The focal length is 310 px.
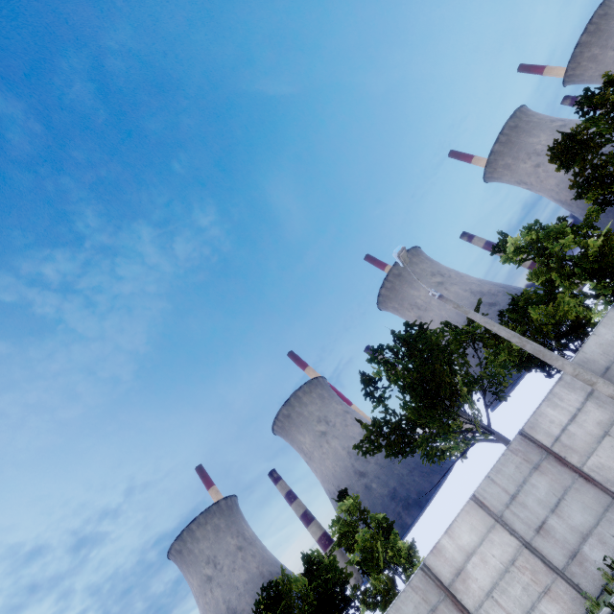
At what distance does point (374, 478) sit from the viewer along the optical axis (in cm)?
7575

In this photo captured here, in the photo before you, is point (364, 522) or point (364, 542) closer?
point (364, 542)

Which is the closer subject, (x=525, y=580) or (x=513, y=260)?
(x=525, y=580)

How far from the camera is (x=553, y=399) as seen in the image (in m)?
10.9

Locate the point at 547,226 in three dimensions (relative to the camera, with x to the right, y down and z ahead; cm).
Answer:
(1201, -400, 1534)

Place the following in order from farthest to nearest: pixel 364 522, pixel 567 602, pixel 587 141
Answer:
1. pixel 587 141
2. pixel 364 522
3. pixel 567 602

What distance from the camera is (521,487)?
10445 millimetres

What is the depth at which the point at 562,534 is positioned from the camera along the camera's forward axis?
9.68 meters

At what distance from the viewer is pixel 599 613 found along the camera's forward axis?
857 centimetres

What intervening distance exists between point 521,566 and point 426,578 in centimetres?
300

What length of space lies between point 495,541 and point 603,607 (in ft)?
8.74

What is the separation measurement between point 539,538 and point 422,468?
75533 millimetres

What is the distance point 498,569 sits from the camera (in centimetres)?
995

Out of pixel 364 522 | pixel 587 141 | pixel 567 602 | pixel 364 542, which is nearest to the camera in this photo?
pixel 567 602

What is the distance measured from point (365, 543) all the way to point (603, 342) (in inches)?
549

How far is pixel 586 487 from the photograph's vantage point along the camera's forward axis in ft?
32.3

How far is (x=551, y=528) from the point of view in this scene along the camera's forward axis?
9.83 m

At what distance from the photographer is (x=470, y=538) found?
412 inches

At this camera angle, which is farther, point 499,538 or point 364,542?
point 364,542

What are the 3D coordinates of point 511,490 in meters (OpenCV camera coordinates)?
(7.02, 6.29, 10.52)

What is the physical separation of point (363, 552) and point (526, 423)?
10.2 metres

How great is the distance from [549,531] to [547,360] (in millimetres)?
5435

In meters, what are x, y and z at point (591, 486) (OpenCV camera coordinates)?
(9.09, 5.75, 9.81)
